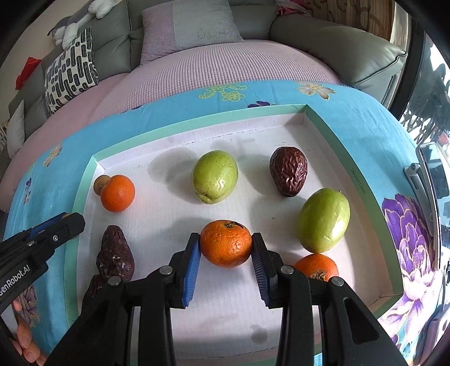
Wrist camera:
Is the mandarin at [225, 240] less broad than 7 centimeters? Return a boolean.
true
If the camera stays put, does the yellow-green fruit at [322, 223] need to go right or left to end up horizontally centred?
left
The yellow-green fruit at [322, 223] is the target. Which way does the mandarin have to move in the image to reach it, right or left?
right
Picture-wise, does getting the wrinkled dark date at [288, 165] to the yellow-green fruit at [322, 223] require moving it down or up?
down
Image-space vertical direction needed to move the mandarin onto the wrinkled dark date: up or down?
up
